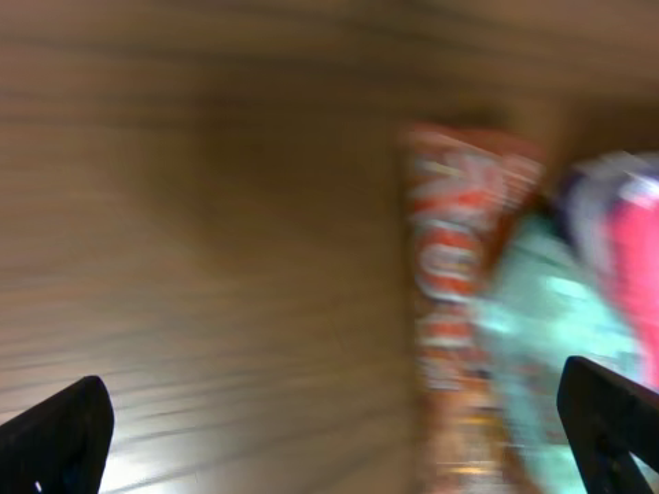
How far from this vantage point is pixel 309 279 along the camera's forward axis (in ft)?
0.614

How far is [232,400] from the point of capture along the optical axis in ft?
0.596

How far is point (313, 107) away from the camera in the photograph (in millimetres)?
185

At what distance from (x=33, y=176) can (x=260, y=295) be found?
95 mm

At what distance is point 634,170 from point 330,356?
0.142 m

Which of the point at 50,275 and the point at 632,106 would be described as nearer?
the point at 50,275

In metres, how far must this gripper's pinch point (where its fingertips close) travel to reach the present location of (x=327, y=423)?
0.105

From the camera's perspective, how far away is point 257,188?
181 millimetres

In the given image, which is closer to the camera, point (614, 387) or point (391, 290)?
point (614, 387)

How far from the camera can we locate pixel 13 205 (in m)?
0.160

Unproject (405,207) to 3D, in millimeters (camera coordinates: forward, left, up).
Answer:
(196, -33, 17)

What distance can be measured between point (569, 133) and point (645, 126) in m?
0.046

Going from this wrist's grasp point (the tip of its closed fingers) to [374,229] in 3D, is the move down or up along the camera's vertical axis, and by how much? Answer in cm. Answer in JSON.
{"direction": "up", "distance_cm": 4.2}

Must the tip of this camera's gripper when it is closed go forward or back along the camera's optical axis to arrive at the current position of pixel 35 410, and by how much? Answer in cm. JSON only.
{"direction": "back", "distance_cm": 1.9}

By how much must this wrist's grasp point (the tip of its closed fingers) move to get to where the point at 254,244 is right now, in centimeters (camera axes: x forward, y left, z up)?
(8.6, 2.9, 3.5)

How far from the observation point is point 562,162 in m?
0.215

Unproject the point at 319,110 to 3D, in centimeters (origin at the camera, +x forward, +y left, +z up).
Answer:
(18.5, 0.4, 5.7)

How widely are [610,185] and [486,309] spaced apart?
71mm

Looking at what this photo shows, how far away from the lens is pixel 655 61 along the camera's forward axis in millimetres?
226

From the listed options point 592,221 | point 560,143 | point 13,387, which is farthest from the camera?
point 560,143

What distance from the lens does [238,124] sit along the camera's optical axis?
178mm

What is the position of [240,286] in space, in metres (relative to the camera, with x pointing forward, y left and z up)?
(0.180, 0.036, -0.016)

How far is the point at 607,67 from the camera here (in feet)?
0.718

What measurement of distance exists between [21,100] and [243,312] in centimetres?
11.3

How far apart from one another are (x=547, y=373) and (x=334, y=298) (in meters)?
0.087

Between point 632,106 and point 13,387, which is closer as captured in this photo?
point 13,387

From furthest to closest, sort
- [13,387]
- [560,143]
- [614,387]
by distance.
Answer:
[560,143] → [13,387] → [614,387]
